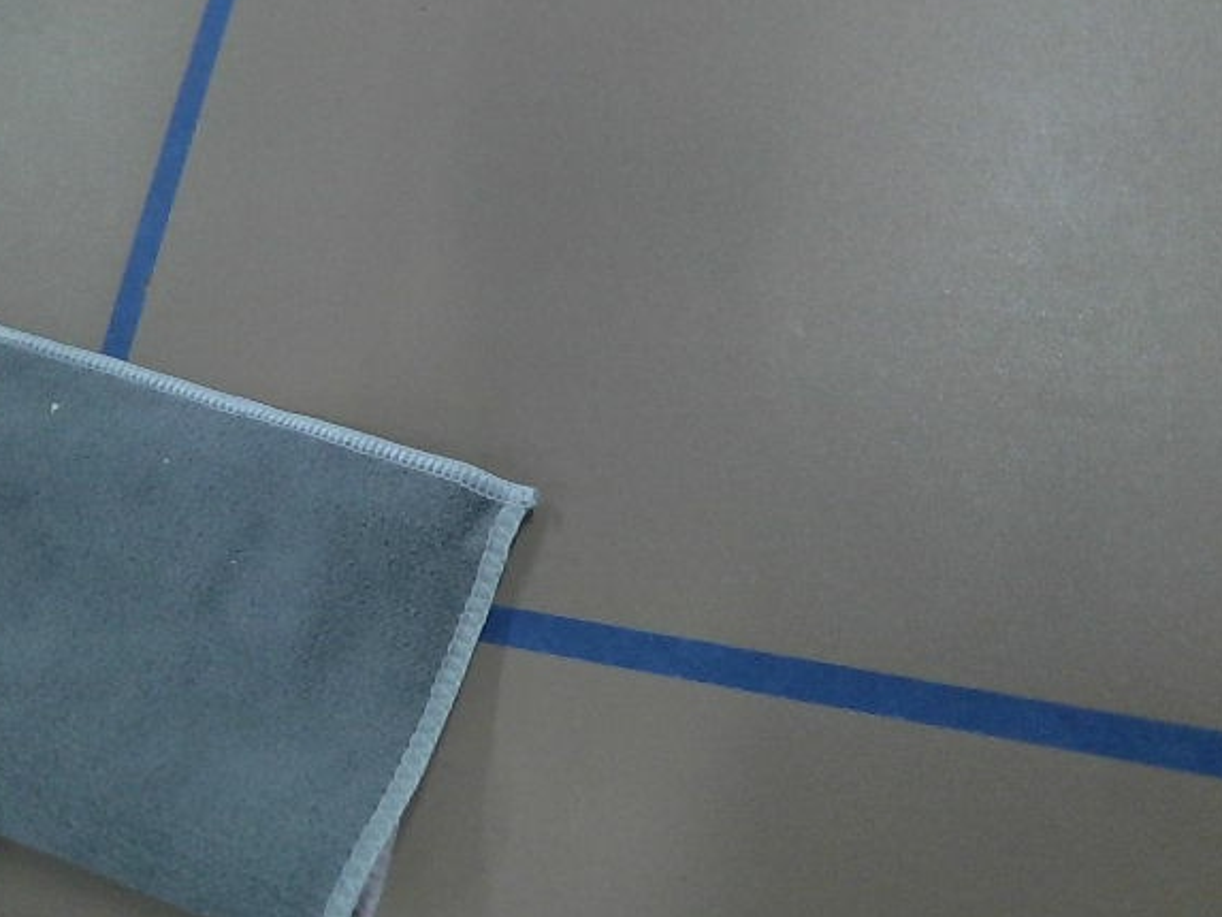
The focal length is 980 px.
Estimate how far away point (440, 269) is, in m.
0.29
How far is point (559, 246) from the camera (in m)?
0.28
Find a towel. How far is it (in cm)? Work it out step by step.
Pixel: (193, 604)
Opposite edges: (78, 863), (220, 393)
Size in the image = √((220 - 78)² + (863 - 393)²) = 491 px
Physical size ≈ 13.1 cm
Depth = focal length × physical size / size in the image = 980 × 13.1 / 491 = 26.1 cm
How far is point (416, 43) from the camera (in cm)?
31.3
